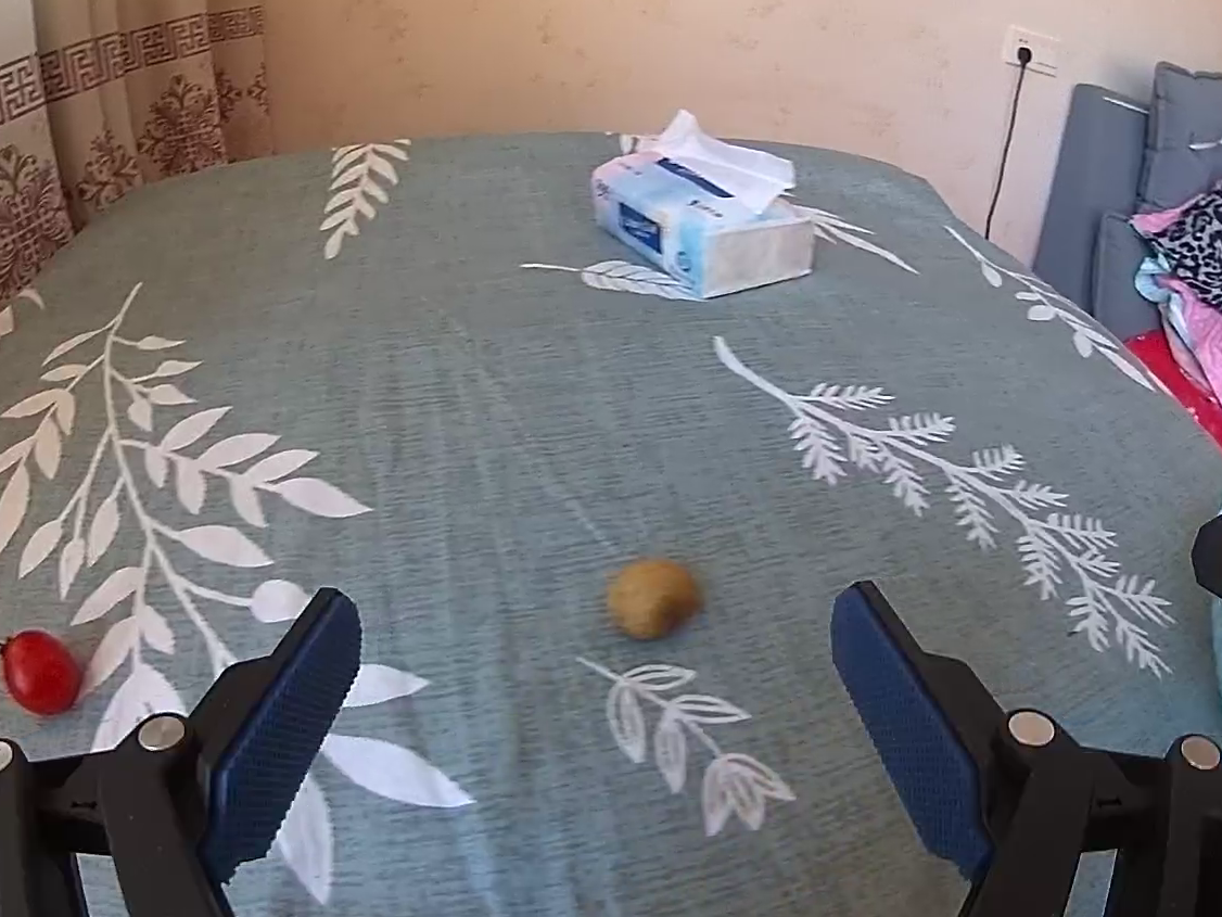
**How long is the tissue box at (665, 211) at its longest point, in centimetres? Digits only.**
15.0

